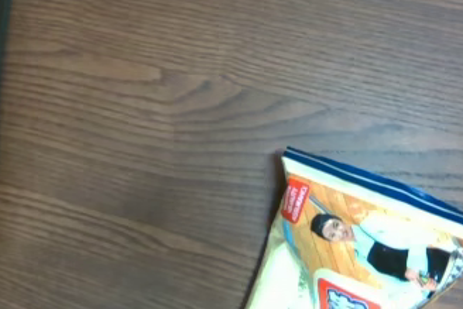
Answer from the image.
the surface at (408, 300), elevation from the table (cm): 6.4
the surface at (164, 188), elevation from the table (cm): 0.0
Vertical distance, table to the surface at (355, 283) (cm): 5.1
